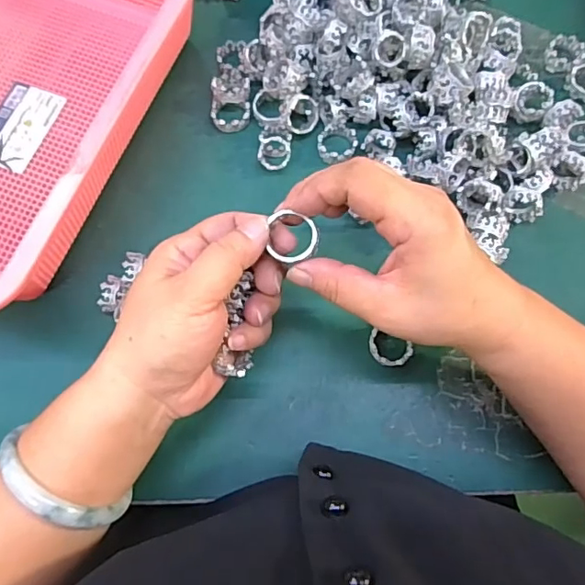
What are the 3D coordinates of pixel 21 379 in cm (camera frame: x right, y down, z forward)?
(-17.3, 5.6, 33.7)

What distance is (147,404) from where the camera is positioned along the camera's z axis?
0.816 ft

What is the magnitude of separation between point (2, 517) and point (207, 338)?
120 mm

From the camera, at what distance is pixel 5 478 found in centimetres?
23.9

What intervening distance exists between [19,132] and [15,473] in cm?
25.0

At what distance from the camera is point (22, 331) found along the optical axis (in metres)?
0.339

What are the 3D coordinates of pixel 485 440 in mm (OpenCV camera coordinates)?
(119, 91, 318)

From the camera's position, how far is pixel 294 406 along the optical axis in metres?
0.325

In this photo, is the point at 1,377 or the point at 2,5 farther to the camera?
the point at 2,5

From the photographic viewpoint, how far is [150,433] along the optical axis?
257 millimetres

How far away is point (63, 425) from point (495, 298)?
0.210m

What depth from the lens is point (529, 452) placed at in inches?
12.33

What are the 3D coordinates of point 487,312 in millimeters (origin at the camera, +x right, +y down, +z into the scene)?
(92, 9, 241)

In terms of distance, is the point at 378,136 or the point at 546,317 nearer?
the point at 546,317

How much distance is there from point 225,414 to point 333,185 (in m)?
0.168

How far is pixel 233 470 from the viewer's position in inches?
12.35

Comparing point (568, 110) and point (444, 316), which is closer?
point (444, 316)

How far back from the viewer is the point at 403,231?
0.230 meters

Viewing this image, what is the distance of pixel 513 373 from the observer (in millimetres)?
259

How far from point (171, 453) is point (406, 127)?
26.0cm

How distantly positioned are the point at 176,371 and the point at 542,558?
170 mm

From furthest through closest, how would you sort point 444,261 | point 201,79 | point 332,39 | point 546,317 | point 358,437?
point 201,79
point 332,39
point 358,437
point 546,317
point 444,261

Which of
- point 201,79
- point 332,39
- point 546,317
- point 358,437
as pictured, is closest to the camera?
point 546,317
